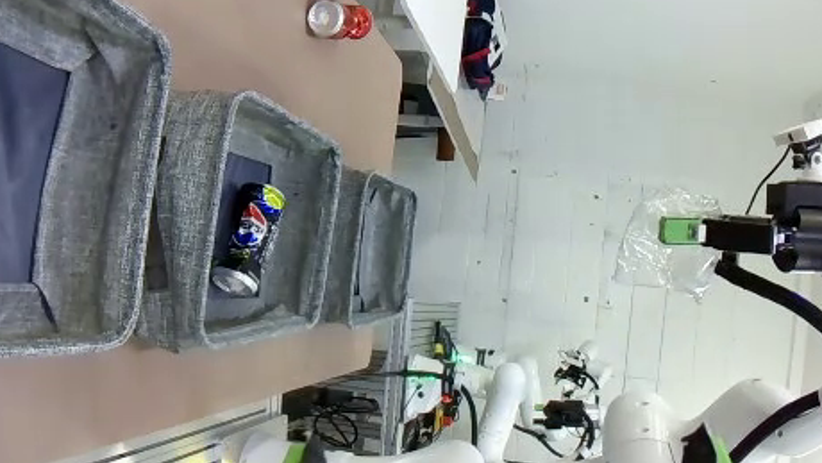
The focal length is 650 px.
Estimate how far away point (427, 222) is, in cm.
375.0
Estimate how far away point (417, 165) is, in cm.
379.9
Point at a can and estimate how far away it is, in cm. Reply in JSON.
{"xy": [236, 274], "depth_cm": 62.1}
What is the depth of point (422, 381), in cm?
213.8
